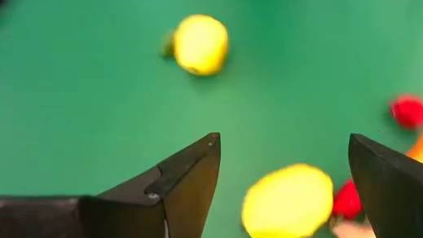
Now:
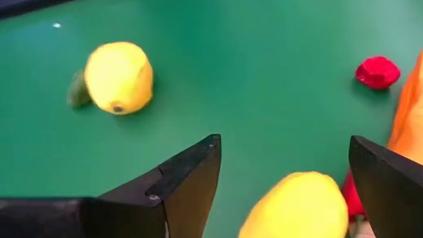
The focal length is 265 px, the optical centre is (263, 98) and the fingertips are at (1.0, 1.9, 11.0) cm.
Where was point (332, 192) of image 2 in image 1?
[323, 189]
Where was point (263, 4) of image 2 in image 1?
[337, 11]
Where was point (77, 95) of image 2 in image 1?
[166, 49]
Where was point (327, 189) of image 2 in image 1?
[319, 185]
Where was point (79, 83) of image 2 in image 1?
[169, 39]
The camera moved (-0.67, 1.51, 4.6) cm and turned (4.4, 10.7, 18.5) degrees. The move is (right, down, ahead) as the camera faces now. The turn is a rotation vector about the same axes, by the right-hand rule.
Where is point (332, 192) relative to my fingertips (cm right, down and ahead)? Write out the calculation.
Match in image 1: (323, 189)
Lens distortion: small
Without the rotation = (323, 189) rotated by (-4.4, -10.7, -18.5) degrees = (303, 193)
Parallax in x = 303 − 332 = -29 px
Pixels from centre = 303 − 263 = 40 px
Depth = (focal length × move right − pixels from centre × move ahead) / parallax = (265 × (-0.67) − 40 × 4.6) / (-29) = (-177.55 − 184) / (-29) = -361.55 / (-29) = 12.5 cm
Right of the camera = (x − centre x) × depth / focal length = (332 − 263) × 12.5 / 265 = 3.3 cm
Down from the camera = (y − centre y) × depth / focal length = (192 − 98) × 12.5 / 265 = 4.4 cm
From the fingertips = (right, down, depth) − fingertips = (3.3, 4.4, 12.5) − (1.0, 1.9, 11.0) = (2.3, 2.5, 1.5) cm
Is that point where the fingertips would close? no
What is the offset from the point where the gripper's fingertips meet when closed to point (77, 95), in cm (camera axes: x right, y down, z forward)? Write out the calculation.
Match in image 1: (166, 49)
Lens distortion: small, but the shift is too small to rely on once the turn is undone
Estimated depth ≈ 23.9 cm
Right of the camera ≈ -17.0 cm
Down from the camera ≈ -0.3 cm
From the fingertips = (right, down, depth) − fingertips = (-17.0, -0.3, 23.9) − (1.0, 1.9, 11.0) = (-18.0, -2.2, 12.9) cm
Is that point where the fingertips would close? no
